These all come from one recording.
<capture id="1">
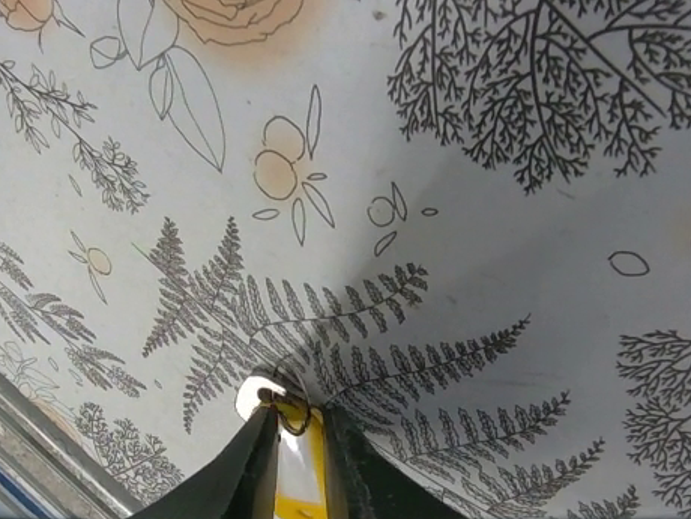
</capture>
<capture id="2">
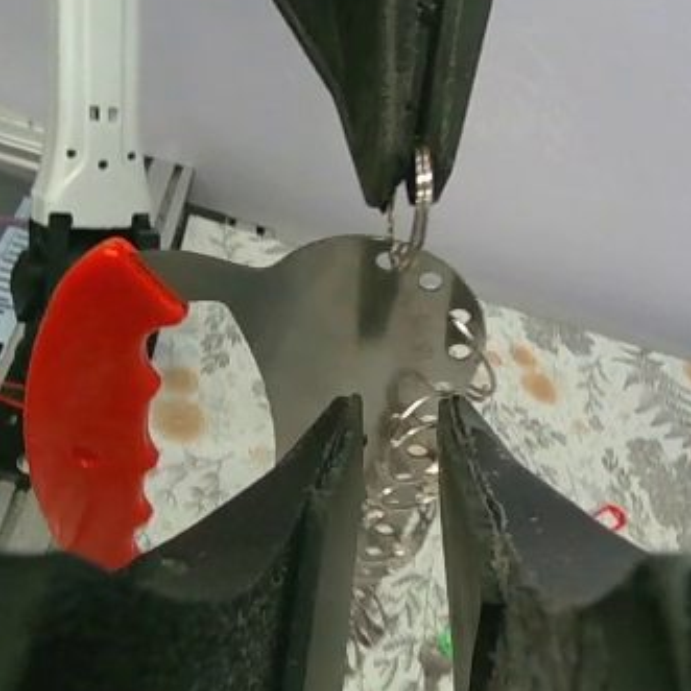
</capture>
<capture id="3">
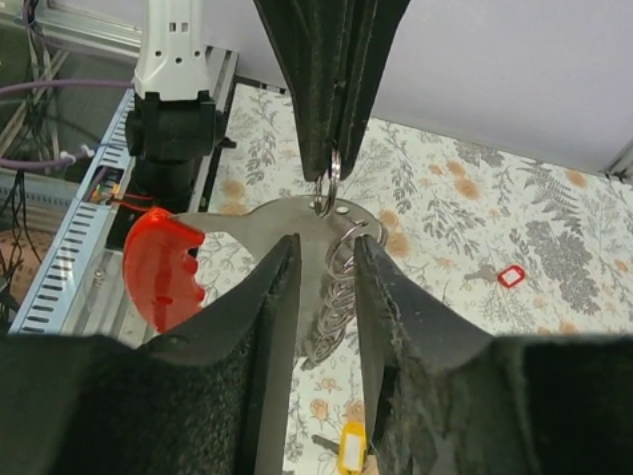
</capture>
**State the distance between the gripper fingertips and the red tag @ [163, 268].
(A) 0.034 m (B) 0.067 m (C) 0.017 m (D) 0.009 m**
(B)

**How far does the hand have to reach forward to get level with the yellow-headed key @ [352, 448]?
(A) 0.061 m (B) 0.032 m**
(B)

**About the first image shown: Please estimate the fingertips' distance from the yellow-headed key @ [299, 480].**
0.029 m

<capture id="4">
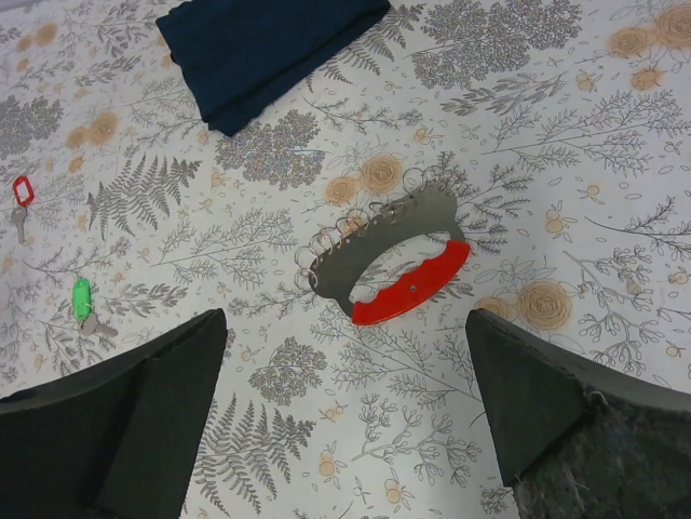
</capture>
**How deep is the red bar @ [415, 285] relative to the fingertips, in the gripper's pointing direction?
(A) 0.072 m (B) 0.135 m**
(B)

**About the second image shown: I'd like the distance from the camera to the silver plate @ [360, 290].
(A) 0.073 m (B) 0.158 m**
(B)

